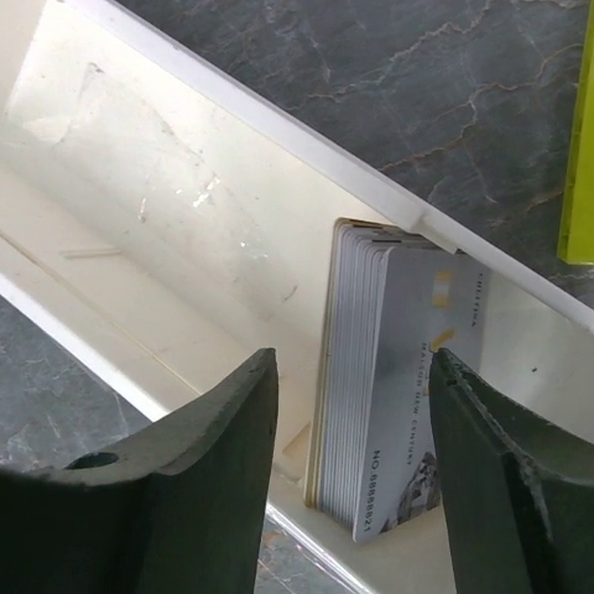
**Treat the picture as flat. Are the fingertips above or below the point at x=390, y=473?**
above

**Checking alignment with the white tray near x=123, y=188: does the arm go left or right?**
left

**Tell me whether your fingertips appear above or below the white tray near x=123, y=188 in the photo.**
below

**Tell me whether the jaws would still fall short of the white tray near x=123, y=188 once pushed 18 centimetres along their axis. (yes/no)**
no

